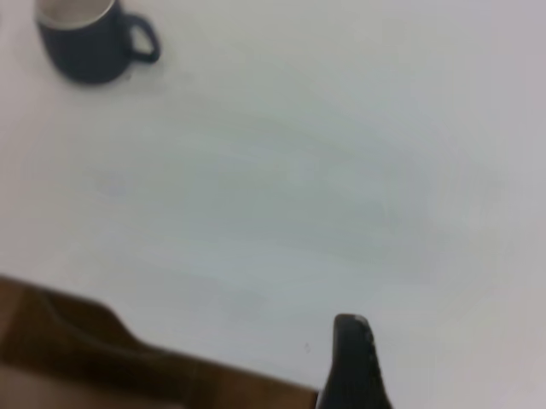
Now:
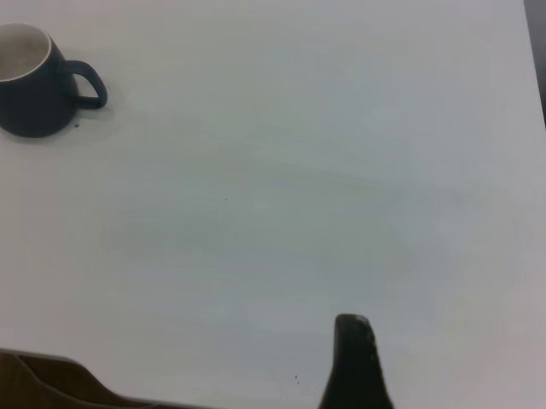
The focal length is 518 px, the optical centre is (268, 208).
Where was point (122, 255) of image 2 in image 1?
[157, 209]
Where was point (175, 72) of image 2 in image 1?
[229, 37]
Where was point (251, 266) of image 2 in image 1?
[277, 237]
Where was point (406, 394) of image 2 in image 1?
[407, 380]
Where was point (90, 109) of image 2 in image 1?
[143, 63]
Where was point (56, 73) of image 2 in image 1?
[116, 25]
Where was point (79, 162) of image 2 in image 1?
[127, 114]
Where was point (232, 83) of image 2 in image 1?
[283, 55]
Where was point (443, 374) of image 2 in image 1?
[445, 367]
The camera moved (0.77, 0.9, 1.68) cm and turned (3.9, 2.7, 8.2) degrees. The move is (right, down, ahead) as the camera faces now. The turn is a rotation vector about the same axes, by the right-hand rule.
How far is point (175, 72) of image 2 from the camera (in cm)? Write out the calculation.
Match in image 1: (229, 37)
Lens distortion: small
Corrected for the turn = (229, 37) rotated by (-3.9, -2.7, -8.2) degrees = (184, 83)
Parallax in y = 83 − 72 = 11 px
Pixels from centre = 83 − 208 = -125 px
Depth = (focal length × move down − pixels from centre × move ahead) ÷ parallax = (518 × 0.9 − (-125) × 1.68) ÷ 11 = (466.2 − (-210)) ÷ 11 = 676.2 ÷ 11 = 61.5 cm
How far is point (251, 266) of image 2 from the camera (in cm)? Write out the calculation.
Match in image 1: (277, 237)
Lens distortion: small
Corrected for the turn = (277, 237) rotated by (-3.9, -2.7, -8.2) degrees = (259, 273)
Parallax in x = 259 − 251 = 8 px, too small to triangulate
Estimated depth ≈ 49.6 cm
